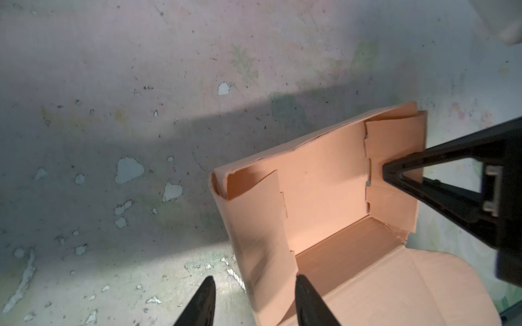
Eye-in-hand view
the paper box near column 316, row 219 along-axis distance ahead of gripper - 8 cm
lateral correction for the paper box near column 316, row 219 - Right
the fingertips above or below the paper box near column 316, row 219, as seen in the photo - Below
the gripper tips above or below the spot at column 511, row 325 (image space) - Above
